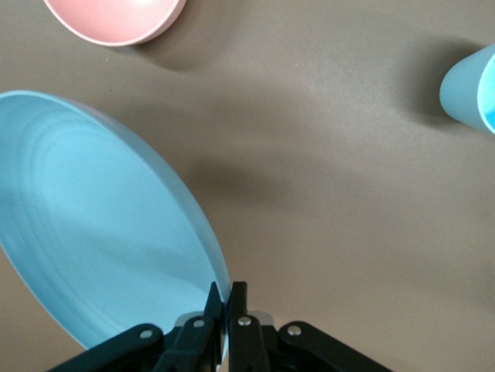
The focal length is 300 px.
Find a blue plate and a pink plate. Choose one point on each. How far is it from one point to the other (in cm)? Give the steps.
Blue plate: pixel (109, 239), depth ~ 20.1 cm
Pink plate: pixel (107, 22), depth ~ 27.9 cm
Gap in the image plane ~ 19.4 cm
Depth gap = 27.9 - 20.1 = 7.8 cm
Distance = sqrt(gap in the image plane**2 + depth gap**2) = sqrt(19.4**2 + 7.8**2) = 20.9 cm
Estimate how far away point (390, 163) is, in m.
0.29
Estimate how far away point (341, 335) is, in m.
0.36
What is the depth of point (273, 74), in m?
0.29
